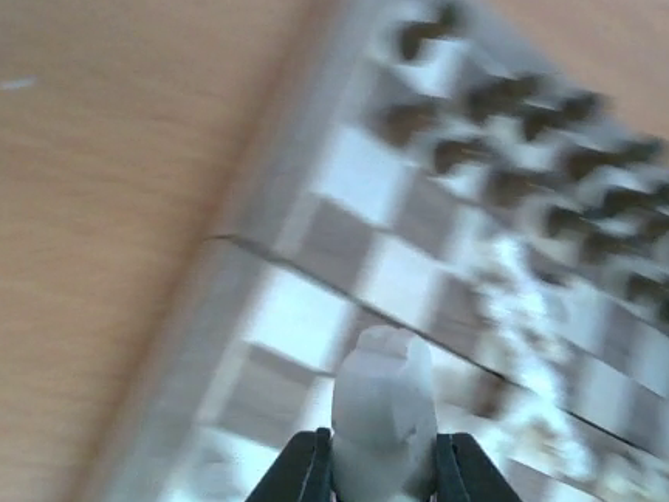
Tell me the distance from the viewpoint to point <254, 178>. Answer: 210 millimetres, roughly.
Please report the distance between the lens and point <73, 357>. Answer: That's 203 millimetres.
Distance of point <73, 357> relative to point <73, 347>? Answer: Straight line: 3 millimetres.
From where the camera stands, is point <665, 487> or point <73, 395> closer? Answer: Point <73, 395> is closer.
So is point <73, 347> further from the camera than 100 millimetres, would you say? Answer: yes
what is distance between point <87, 98> and point <665, 487> Answer: approx 312 millimetres
distance from camera to point <212, 137>? Answer: About 228 millimetres.
Give me the range from the camera to point <87, 98>. Answer: I'd say 210 millimetres.
